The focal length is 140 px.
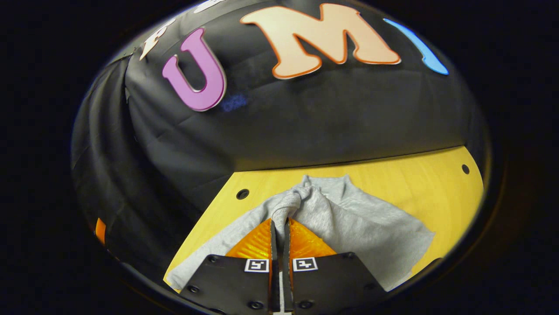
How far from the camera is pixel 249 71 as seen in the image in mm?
298

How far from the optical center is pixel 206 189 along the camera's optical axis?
0.671m

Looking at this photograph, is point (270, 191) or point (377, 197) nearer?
point (377, 197)

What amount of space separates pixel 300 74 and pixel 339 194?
36.1 cm

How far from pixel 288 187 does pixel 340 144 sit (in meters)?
0.234

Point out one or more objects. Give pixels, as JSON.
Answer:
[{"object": "yellow table", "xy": [437, 175]}, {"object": "grey sweatshirt", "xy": [349, 223]}]

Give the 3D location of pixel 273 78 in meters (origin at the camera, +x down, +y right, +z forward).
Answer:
(-0.241, -0.017, 0.305)

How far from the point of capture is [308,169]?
19.82 inches

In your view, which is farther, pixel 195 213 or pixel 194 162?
pixel 195 213

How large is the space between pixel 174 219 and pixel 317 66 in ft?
3.662

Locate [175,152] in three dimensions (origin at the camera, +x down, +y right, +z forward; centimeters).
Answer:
(-4.5, -48.4, 51.5)

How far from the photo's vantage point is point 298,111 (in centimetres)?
35.6

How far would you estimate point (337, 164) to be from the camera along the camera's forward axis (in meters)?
0.468

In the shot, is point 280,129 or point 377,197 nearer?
point 377,197

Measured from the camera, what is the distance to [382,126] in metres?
0.319

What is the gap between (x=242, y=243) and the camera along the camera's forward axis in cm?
8.1

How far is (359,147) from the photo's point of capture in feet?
1.279

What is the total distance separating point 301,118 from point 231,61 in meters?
0.282
